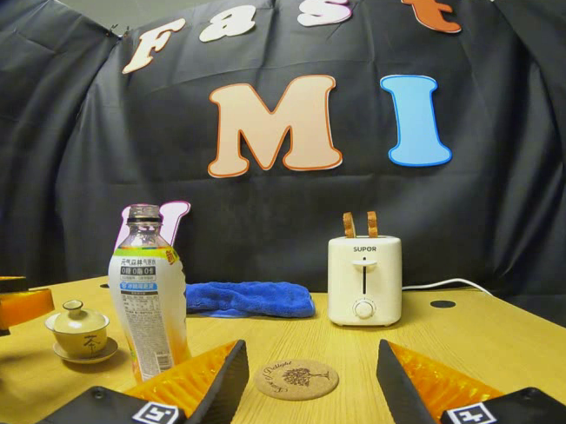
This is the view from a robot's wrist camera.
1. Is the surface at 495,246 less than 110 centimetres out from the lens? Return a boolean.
true
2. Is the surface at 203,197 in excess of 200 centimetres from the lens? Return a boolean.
false
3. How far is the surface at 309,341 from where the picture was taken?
I'd estimate 39.1 centimetres.
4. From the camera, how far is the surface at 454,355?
Estimated at 27.0 centimetres.
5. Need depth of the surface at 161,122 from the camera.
I'd say 87.4 centimetres.
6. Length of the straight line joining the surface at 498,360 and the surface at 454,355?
Looks like 6.4 centimetres.
